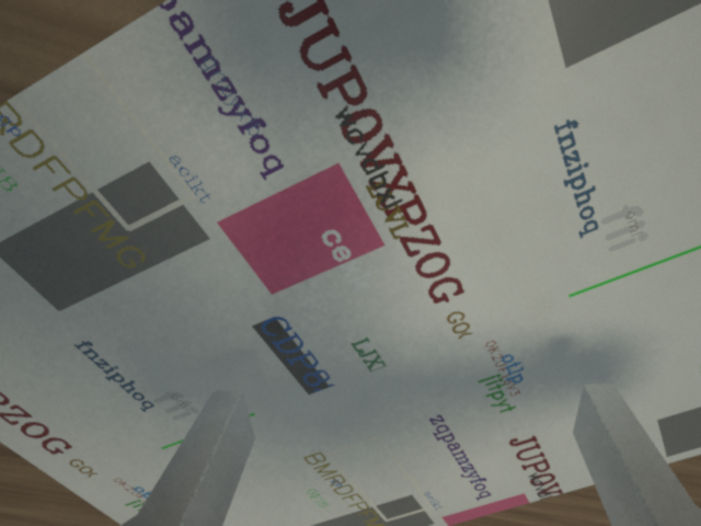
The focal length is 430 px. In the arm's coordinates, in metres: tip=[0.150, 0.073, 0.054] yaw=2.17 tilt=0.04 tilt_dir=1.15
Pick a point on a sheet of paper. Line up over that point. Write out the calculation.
Sheet of paper: at (414, 244)
Spot straight below the gripper: (410, 355)
Offset right in the image ~ 0.002 m
Offset up in the image ~ 0.040 m
Image right, in the arm's axes = (cos(yaw), sin(yaw)) = (cos(2.17), sin(2.17)) = (-0.564, 0.826)
Image up, in the arm's axes = (-sin(yaw), cos(yaw)) = (-0.826, -0.564)
Move = offset right * image right + offset up * image up = 0.002 * (-0.564, 0.826) + 0.040 * (-0.826, -0.564) = (-0.034, -0.021) m
Target = tip + move = (0.150, 0.073) + (-0.034, -0.021) = (0.116, 0.052) m
Length of the move = sqrt((-0.034)**2 + (-0.021)**2) = 0.040 m
Lined up before the move (within 0.02 m)? 0.040 >= 0.02, so no
